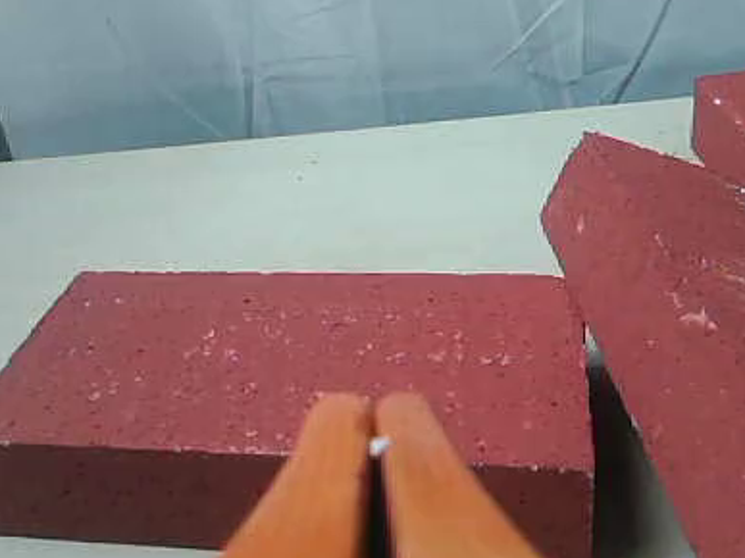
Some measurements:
- fingertips to the flat loose brick near (291,374) under 520 mm?
- Yes.
